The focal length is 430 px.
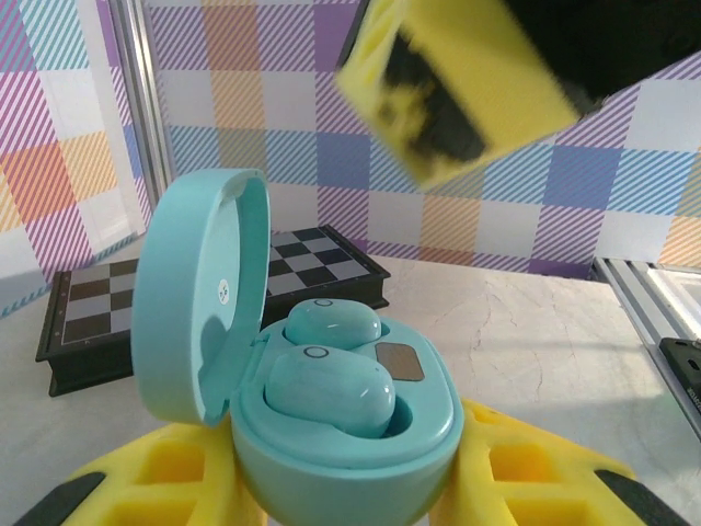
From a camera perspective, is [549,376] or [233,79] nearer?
[549,376]

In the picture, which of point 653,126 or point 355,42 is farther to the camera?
point 653,126

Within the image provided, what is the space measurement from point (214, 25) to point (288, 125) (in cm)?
18.2

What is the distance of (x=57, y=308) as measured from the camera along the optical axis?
438 millimetres

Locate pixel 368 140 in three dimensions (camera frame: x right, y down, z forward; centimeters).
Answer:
(3.7, -19.1, 66.4)

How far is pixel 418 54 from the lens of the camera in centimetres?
7.0

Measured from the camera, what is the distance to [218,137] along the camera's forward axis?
0.727 meters

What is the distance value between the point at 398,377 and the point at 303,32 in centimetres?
65.5

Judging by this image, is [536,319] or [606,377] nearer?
[606,377]

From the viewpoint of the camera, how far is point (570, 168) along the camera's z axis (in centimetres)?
60.8

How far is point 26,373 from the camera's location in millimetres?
411

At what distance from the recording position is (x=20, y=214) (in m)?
0.541

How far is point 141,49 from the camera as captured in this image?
0.675 metres

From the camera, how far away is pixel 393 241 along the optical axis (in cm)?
72.5

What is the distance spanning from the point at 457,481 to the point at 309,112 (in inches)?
26.31

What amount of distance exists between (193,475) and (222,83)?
0.716 metres

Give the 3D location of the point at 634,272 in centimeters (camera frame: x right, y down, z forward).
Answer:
(41.4, 1.1, 60.7)
